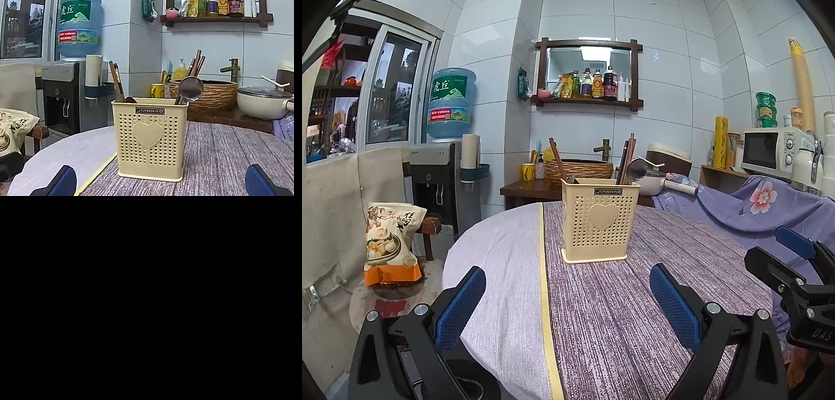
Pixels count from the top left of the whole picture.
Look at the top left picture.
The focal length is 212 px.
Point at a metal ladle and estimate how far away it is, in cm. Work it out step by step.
Position in the image: (190, 89)
Opposite edges: (179, 89), (202, 94)
Apparent span = √((202 - 179)² + (94 - 89)²) = 24 px
Physical span ≈ 4.4 cm
Depth = focal length · physical span / apparent span = 212 · 4.4 / 24 = 38.9 cm
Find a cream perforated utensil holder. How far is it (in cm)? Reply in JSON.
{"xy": [149, 137], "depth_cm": 38.8}
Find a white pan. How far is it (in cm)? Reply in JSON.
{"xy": [266, 101], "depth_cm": 83.7}
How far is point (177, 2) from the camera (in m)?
1.43
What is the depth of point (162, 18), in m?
1.43
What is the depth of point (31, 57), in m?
1.15
